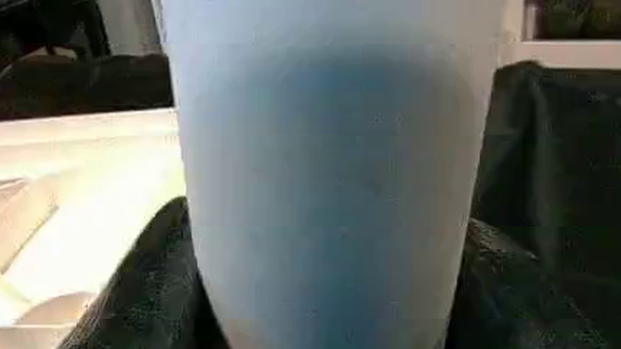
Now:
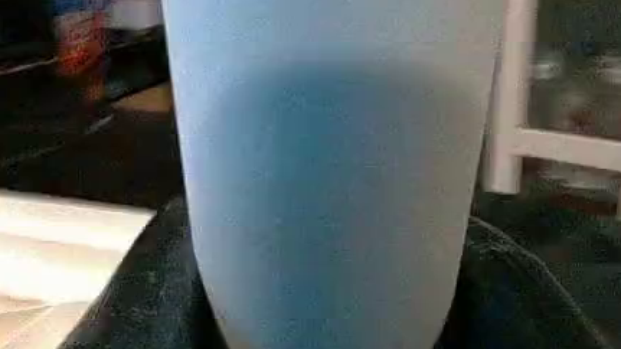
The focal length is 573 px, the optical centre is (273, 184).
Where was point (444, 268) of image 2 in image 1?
on the gripper
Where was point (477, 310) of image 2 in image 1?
on the gripper
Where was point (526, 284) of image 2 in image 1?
on the gripper
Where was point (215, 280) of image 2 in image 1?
on the gripper
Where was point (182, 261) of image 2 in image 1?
on the gripper
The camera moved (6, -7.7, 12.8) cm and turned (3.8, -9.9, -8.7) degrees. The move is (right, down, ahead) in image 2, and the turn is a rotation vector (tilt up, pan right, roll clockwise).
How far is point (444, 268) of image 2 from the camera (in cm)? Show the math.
Same point in image 1: it moves with the camera, so can't triangulate
Depth by eye ≈ 6.7 cm
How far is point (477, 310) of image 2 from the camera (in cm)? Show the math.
Same point in image 1: it moves with the camera, so can't triangulate
Depth by eye ≈ 7.0 cm
